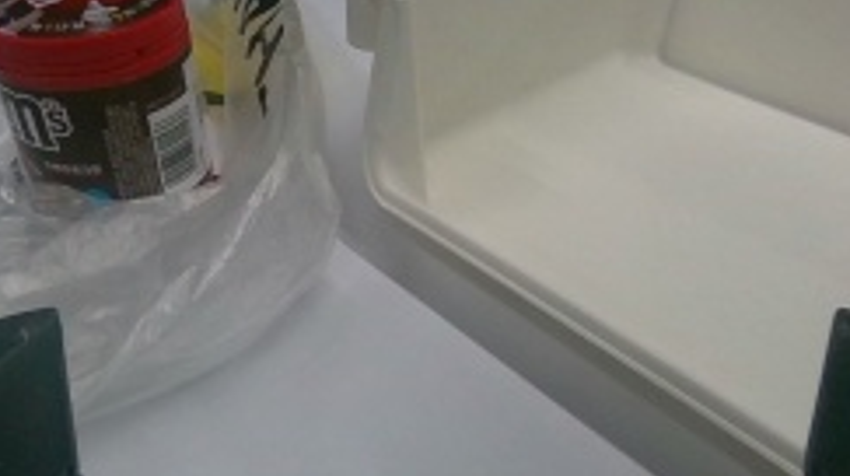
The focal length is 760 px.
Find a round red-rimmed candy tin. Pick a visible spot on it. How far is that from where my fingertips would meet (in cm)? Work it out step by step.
Where the fingertips would meet: at (432, 334), depth ~ 11.2 cm
Round red-rimmed candy tin: at (82, 40), depth ~ 21.9 cm
Ahead = object depth - fingertip depth = 21.9 - 11.2 = 10.7 cm
Right of the fingertips ~ -9.3 cm
Down from the fingertips ~ -7.8 cm
Distance = sqrt(ahead**2 + right**2 + down**2) = sqrt(10.7**2 + (-9.3)**2 + (-7.8)**2) = 16.2 cm
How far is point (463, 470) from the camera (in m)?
0.196
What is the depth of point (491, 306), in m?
0.234
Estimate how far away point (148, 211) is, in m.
0.228
